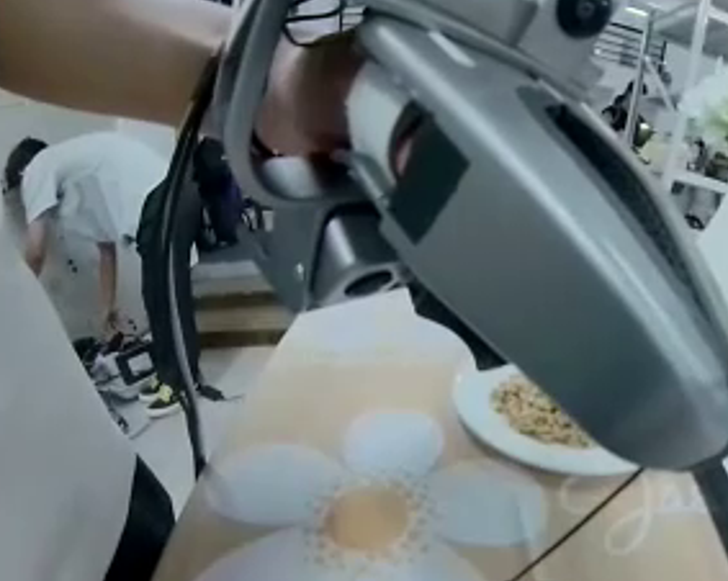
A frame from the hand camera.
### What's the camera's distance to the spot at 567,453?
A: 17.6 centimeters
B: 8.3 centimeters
A: 17.6 centimeters

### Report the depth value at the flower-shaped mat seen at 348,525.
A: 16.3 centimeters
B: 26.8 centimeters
A: 16.3 centimeters

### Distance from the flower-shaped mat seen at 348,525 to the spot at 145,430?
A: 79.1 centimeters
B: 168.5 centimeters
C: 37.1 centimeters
B: 168.5 centimeters

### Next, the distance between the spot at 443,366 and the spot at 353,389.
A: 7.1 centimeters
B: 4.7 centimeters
A: 7.1 centimeters

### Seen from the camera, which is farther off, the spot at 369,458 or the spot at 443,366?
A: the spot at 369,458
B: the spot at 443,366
B: the spot at 443,366

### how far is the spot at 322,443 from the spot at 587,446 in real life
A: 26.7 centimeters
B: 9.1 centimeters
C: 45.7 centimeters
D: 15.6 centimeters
D: 15.6 centimeters

